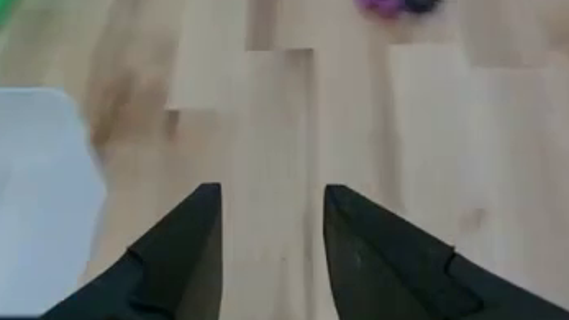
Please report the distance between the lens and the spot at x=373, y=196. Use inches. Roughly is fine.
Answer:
11in.
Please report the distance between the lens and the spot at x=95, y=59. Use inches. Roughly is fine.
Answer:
13in.
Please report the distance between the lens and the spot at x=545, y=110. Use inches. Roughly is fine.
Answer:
11in.
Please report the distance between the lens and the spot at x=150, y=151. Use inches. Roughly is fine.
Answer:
12in.
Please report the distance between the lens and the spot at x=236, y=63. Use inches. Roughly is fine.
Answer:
13in.
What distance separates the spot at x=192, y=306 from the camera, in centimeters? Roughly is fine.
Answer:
7cm.
